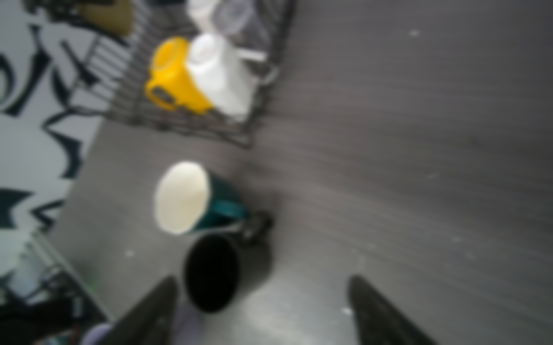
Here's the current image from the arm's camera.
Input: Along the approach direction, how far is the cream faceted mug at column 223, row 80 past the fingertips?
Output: 8.5 in
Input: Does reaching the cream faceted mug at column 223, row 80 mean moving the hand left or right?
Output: left
